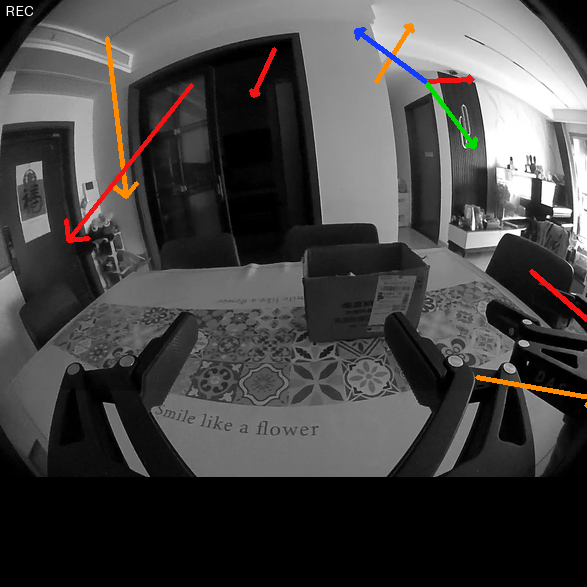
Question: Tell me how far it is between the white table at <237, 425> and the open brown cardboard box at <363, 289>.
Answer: 30.6cm

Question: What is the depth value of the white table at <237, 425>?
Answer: 25.8cm

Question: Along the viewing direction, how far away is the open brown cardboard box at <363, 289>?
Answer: 37.2cm

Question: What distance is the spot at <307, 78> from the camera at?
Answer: 125.5cm

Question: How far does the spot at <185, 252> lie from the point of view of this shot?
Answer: 90.0cm

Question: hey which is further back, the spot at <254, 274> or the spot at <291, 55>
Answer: The spot at <291, 55>

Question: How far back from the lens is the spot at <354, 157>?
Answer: 144.7cm

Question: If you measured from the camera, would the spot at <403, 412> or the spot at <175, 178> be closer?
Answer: The spot at <403, 412>

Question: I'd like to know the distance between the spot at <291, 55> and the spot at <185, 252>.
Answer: 166.9cm

